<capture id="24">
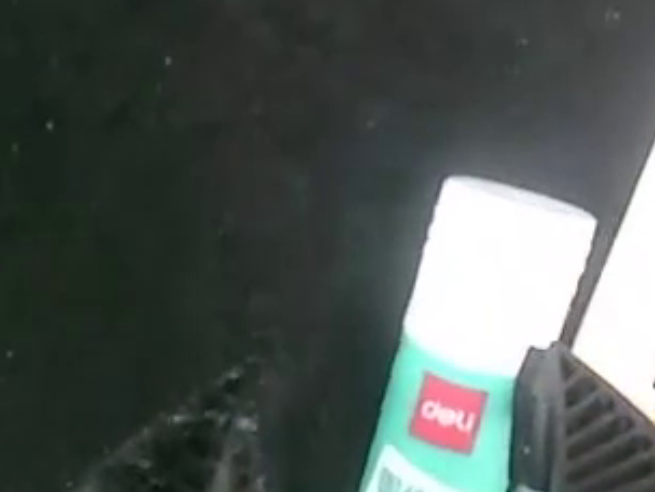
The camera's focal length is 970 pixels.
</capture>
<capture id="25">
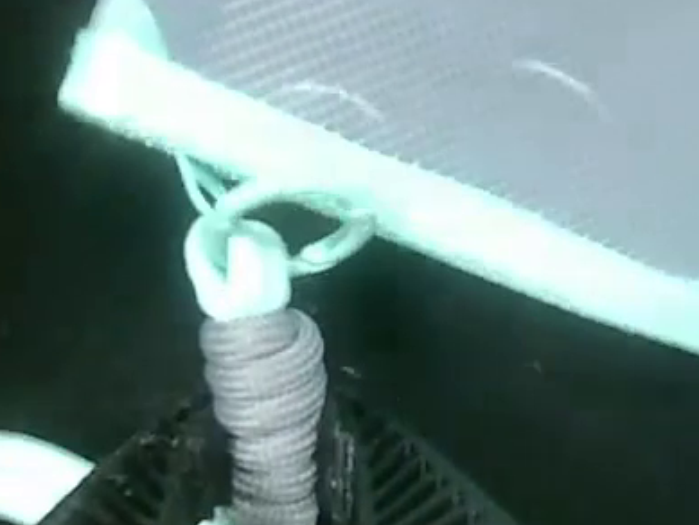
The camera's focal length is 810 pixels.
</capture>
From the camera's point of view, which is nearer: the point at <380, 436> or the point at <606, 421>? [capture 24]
The point at <606, 421>.
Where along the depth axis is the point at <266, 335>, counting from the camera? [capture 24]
5.4 inches.
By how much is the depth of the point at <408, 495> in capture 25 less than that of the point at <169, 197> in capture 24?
1.0 inches.
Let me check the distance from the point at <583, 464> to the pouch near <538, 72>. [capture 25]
2.9 inches.
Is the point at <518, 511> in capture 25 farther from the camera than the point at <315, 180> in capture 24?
Yes.
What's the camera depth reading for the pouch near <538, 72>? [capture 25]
5.7 inches.
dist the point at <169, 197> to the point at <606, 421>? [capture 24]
2.5 inches.
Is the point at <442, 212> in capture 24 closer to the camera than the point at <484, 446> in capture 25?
Yes.
